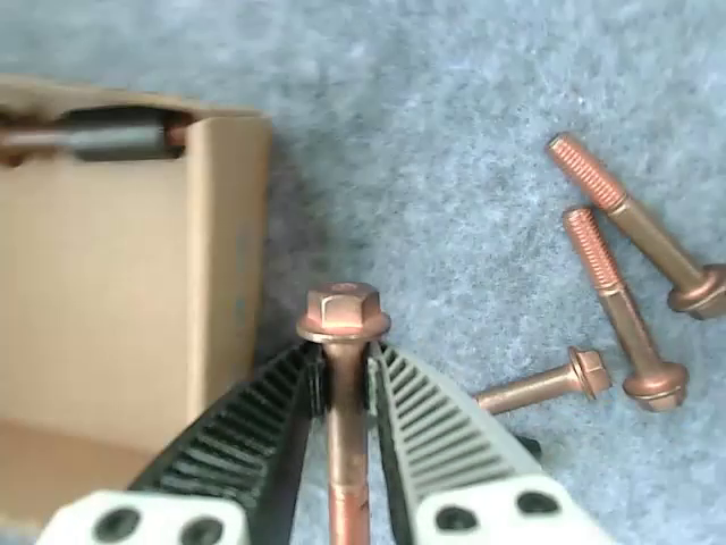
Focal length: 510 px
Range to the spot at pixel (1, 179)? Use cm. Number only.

19.4

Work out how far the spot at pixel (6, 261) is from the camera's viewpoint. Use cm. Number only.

20.7

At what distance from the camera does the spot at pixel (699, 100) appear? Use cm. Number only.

15.4

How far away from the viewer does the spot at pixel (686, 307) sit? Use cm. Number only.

16.4

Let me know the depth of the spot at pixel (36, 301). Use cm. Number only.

21.1

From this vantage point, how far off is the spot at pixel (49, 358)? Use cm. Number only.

22.0

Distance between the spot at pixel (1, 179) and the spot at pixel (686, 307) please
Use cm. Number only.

24.6

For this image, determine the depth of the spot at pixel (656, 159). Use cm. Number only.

16.1

